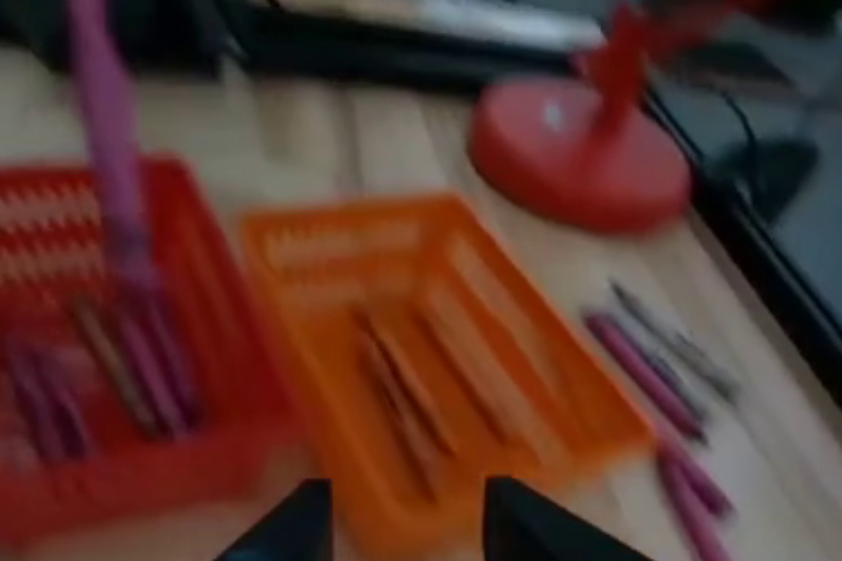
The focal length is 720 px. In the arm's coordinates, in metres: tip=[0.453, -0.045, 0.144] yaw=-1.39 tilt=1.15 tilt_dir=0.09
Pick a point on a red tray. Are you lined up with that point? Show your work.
Red tray: pixel (21, 490)
Spot straight below the gripper: below the picture
Offset right in the picture: about -0.085 m
Offset up in the picture: about 0.058 m
Picture right, in the arm's axes = (cos(yaw), sin(yaw)) = (cos(-1.39), sin(-1.39)) = (0.180, -0.984)
Picture up, in the arm's axes = (-sin(yaw), cos(yaw)) = (0.984, 0.180)
Move = offset right * picture right + offset up * picture up = -0.085 * (0.180, -0.984) + 0.058 * (0.984, 0.180) = (0.042, 0.094) m
Goal = tip + move = (0.453, -0.045) + (0.042, 0.094) = (0.495, 0.049) m
Length of the move = sqrt(0.042^2 + 0.094^2) = 0.103 m
Lined up (within 0.02 m)? 0.103 >= 0.02, so no
